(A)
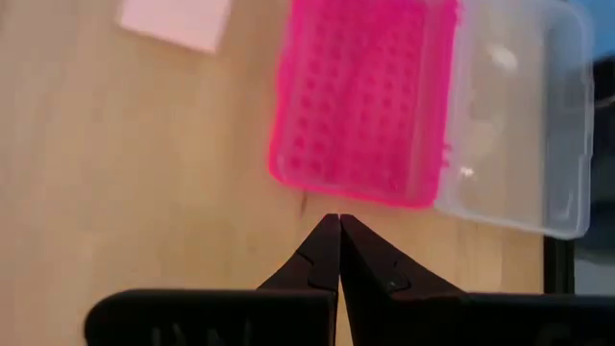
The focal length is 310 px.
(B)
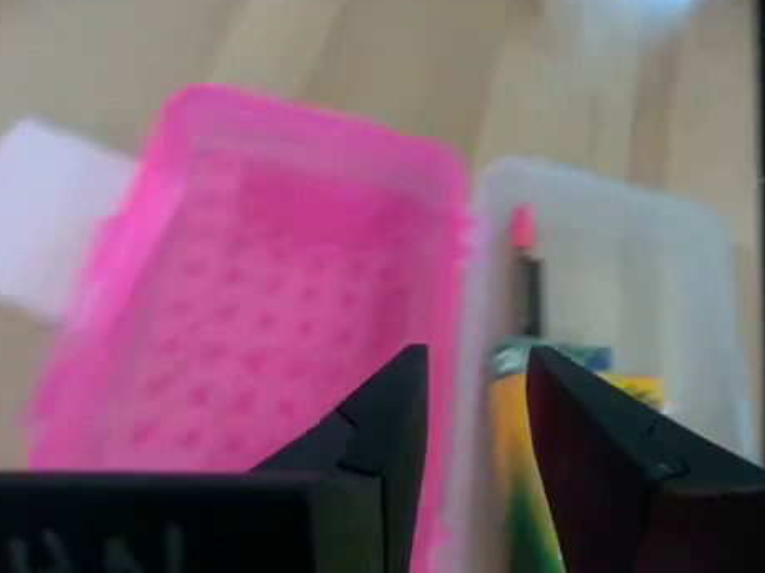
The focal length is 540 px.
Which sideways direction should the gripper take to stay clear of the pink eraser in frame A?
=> Right.
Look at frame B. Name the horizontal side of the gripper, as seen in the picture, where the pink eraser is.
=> Right.
